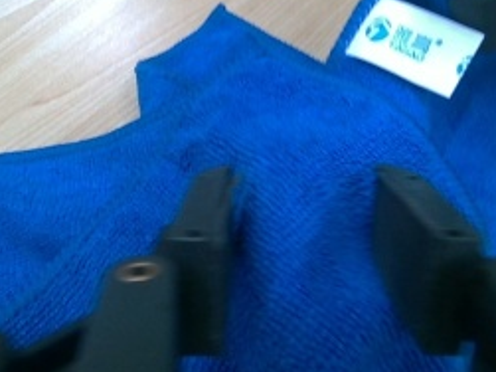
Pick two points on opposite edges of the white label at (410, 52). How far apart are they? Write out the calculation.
Actual size ≈ 2.2 cm
Endpoints: (400, 76), (428, 12)
Size in pixels = √((428 − 400)² + (76 − 12)²) = 70 px
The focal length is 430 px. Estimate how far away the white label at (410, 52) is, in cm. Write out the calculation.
Depth = focal length × actual size ÷ size in pixels = 430 × 2.2 ÷ 70 = 13.5 cm
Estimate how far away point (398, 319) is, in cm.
8.8
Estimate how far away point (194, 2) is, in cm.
21.3
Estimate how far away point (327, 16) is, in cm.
21.0
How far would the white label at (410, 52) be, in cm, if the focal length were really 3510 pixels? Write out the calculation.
Depth = focal length × actual size ÷ size in pixels = 3510 × 2.2 ÷ 70 = 110.3 cm
